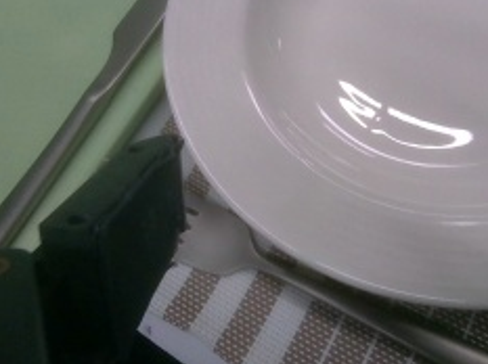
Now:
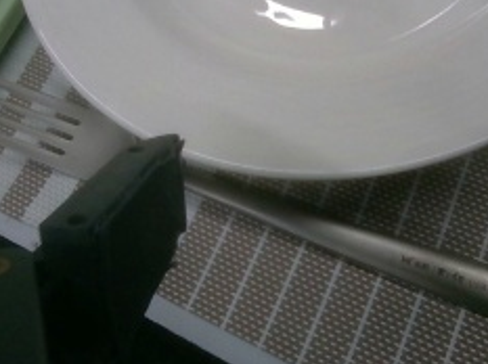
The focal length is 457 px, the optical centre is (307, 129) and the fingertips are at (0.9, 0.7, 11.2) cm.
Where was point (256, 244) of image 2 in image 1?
[365, 351]
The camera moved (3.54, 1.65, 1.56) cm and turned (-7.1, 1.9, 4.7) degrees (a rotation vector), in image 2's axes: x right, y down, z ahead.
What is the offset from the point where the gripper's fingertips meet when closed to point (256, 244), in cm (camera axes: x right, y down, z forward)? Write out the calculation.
Same point in image 1: (365, 351)
Lens distortion: small
Corrected for the turn = (365, 351) rotated by (7.1, -1.9, -4.7) degrees = (362, 279)
Parallax in x = 362 - 256 = 106 px
Pixels from centre = 362 - 307 = 55 px
Depth = (focal length * move right - pixels from centre * move ahead) / parallax = (457 * 3.54 - 55 * 1.56) / 106 = (1617.78 - 85.8) / 106 = 1531.98 / 106 = 14.5 cm
Right of the camera = (x - centre x) * depth / focal length = (256 - 307) * 14.5 / 457 = -1.6 cm
Down from the camera = (y - centre y) * depth / focal length = (244 - 129) * 14.5 / 457 = 3.6 cm
Offset = (right, down, depth) - fingertips = (-1.6, 3.6, 14.5) - (0.9, 0.7, 11.2) = (-2.5, 2.9, 3.3) cm
Is that point where the fingertips would close? no
